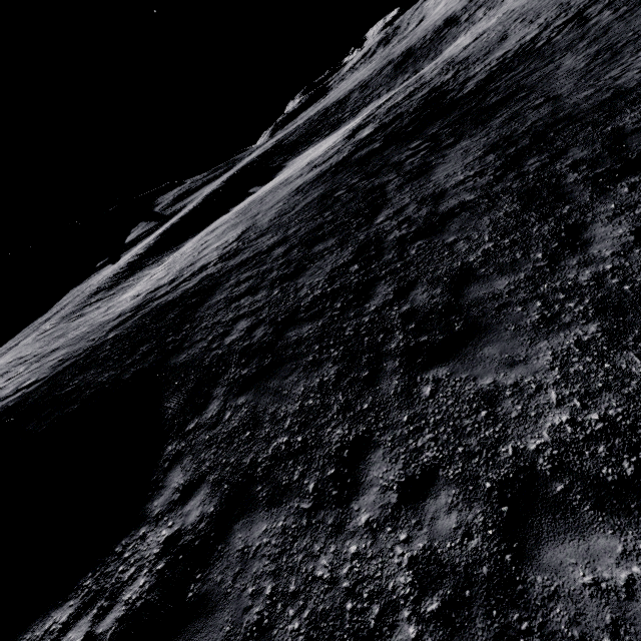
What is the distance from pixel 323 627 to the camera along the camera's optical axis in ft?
11.9

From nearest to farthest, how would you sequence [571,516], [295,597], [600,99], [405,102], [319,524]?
[571,516] < [295,597] < [319,524] < [600,99] < [405,102]

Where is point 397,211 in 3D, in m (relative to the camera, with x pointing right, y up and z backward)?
(2.41, 3.42, -10.09)

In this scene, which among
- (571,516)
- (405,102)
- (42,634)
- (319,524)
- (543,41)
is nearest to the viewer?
(571,516)

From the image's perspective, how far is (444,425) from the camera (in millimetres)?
4621

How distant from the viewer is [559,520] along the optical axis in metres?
3.38

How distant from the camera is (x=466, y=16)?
3847cm

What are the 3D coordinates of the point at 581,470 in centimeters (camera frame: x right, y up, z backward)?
(291, -167, -358)

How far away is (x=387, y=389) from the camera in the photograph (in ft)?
18.1

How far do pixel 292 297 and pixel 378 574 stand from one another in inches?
258

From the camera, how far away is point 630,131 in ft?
25.3

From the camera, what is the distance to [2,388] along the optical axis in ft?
44.9

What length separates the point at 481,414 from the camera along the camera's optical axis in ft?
14.8

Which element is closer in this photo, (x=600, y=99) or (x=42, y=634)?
(x=42, y=634)

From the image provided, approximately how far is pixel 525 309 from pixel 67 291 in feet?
157

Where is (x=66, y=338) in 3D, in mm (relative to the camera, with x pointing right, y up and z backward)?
(-13096, -904, -16531)

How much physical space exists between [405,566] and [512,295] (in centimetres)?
454

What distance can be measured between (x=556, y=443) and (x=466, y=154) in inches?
401

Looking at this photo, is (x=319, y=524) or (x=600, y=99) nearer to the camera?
(x=319, y=524)

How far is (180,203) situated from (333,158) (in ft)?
145

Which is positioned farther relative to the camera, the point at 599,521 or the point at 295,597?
the point at 295,597

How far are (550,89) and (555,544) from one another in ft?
48.3

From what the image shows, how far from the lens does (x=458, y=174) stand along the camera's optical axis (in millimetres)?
10078
